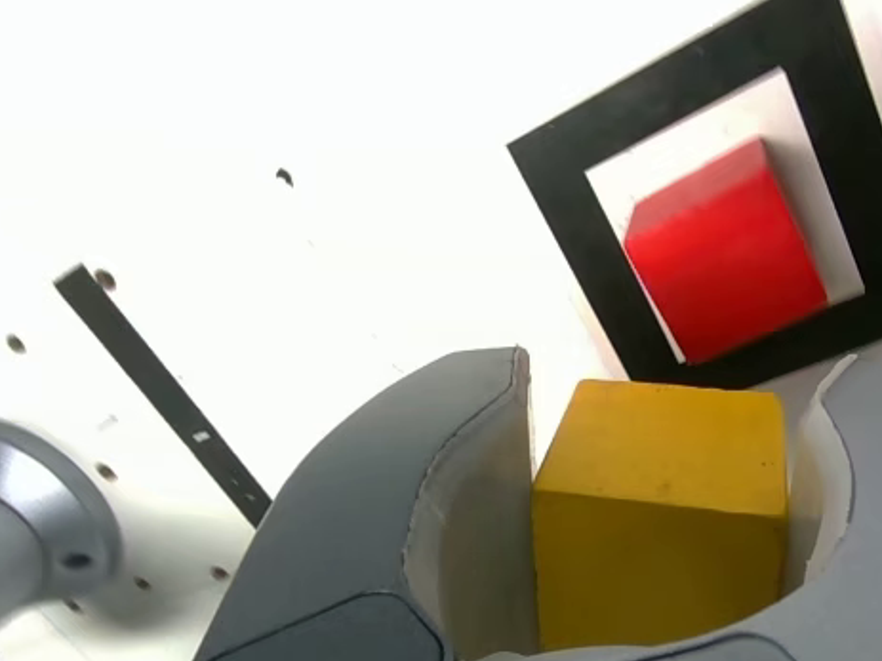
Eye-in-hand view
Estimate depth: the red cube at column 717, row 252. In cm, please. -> about 19.0 cm
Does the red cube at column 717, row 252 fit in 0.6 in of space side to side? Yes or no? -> no
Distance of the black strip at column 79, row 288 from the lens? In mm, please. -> about 292 mm
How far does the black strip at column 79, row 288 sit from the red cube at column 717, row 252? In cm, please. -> about 24.7 cm
